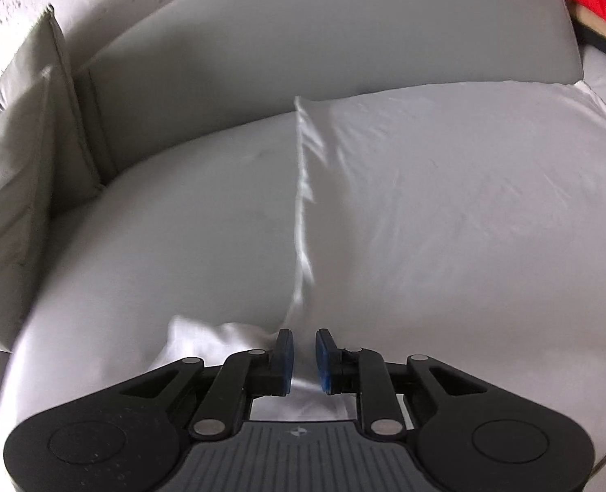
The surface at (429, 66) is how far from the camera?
0.341 meters.
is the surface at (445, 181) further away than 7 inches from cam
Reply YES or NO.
YES.
